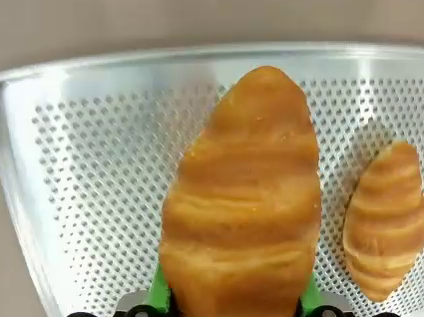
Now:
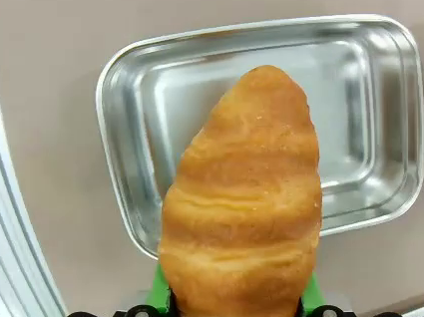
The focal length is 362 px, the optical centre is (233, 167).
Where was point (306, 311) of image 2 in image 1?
on the gripper
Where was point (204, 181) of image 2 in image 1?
moved
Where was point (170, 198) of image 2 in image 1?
moved
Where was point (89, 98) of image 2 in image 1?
out of view
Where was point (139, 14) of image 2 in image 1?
out of view
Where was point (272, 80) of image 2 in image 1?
moved
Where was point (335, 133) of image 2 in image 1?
out of view
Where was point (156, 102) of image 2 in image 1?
out of view
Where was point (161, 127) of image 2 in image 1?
out of view
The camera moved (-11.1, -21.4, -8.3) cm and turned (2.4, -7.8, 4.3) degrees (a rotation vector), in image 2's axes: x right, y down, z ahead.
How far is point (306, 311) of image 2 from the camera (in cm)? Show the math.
Same point in image 1: it moves with the camera, so can't triangulate
Depth ≈ 10.5 cm
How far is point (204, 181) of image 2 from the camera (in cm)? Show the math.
Same point in image 1: it moved, so can't triangulate
Depth ≈ 10.9 cm
